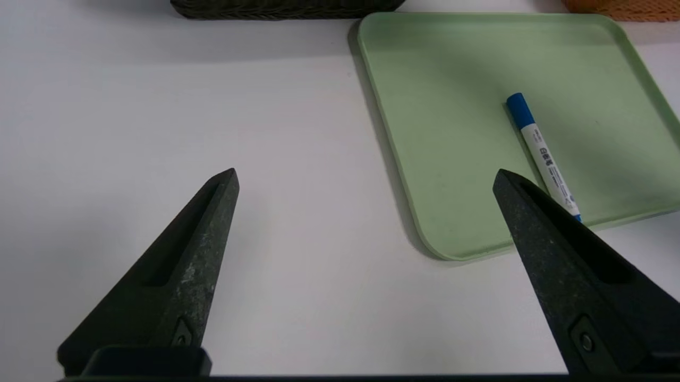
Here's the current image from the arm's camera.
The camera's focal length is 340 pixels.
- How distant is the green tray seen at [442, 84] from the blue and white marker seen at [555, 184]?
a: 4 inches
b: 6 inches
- b
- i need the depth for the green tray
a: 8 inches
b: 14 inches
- b
